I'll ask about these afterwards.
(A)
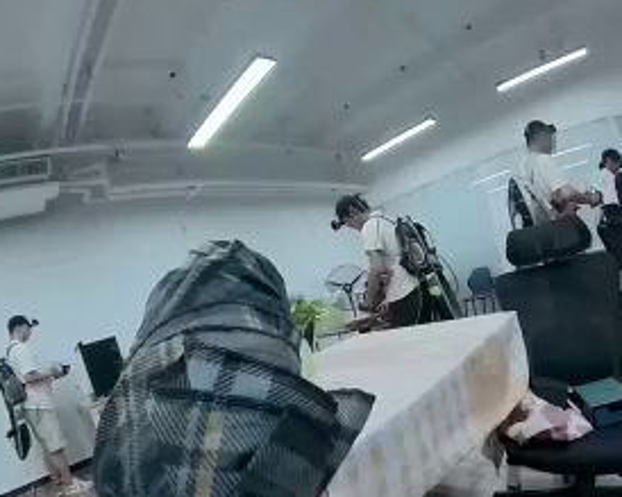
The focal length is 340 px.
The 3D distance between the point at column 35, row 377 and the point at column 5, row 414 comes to 0.93 m.
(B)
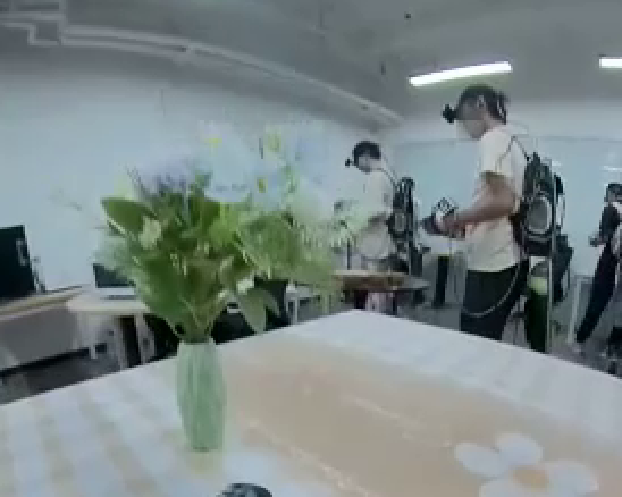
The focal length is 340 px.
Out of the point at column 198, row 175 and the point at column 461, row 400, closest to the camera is the point at column 198, row 175.
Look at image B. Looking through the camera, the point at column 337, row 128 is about 6.13 m away.
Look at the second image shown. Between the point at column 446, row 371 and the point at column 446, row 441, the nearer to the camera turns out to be the point at column 446, row 441.
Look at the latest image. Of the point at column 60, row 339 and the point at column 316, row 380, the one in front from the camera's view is the point at column 316, row 380.
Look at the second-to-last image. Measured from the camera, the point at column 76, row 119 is 3.31 m away.
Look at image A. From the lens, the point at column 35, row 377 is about 2.16 m away.
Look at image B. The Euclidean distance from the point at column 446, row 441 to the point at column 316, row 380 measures 0.24 m.
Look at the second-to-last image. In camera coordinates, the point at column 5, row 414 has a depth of 2.29 m.
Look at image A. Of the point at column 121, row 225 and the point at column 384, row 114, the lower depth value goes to the point at column 121, row 225.
